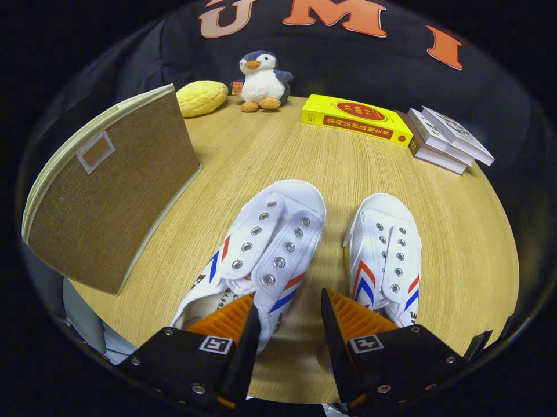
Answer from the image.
**Question:** Kindly provide the distance between the point at (390, 326) and the worktop at (292, 156). Give it in cm.
**Answer:** ~30.2 cm

**Question:** How far from the point at (360, 155) is the point at (180, 269)? Give it in cm.
**Answer:** ~35.3 cm

**Question:** The worktop at (292, 156) is how far from the camera? Give it in cm.
**Answer:** ~31.3 cm

**Question:** From the camera, how far is the point at (334, 267)? Give it in cm.
**Answer:** ~18.7 cm

**Question:** Give me the range from the camera to the point at (178, 118). Give it in cm.
**Answer:** ~20.1 cm

**Question:** Guess how far the point at (390, 326) is from the lens. Give it in cm.
**Answer:** ~7.0 cm

**Question:** At what distance from the camera does the point at (404, 280) appear? Give it in cm.
**Answer:** ~12.7 cm

